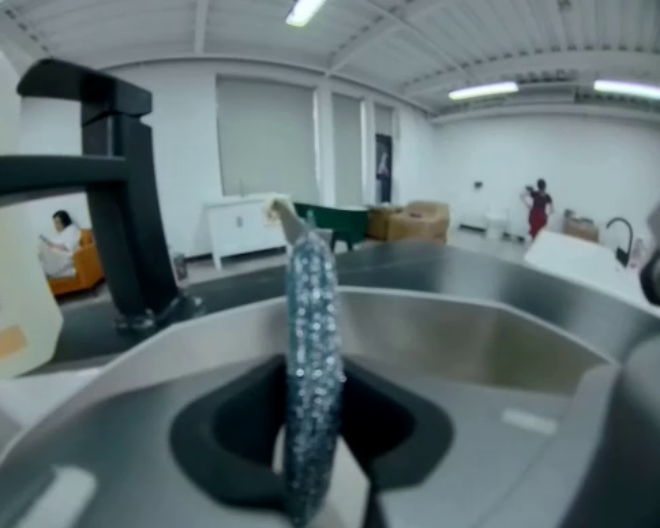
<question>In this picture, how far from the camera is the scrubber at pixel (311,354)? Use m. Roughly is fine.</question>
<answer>0.06</answer>
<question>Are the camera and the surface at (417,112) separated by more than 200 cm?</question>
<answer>yes</answer>
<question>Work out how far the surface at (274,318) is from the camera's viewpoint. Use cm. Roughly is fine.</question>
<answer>14</answer>
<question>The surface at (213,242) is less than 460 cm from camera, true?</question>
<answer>yes</answer>
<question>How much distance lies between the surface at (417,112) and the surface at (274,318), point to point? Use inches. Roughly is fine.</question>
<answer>211</answer>
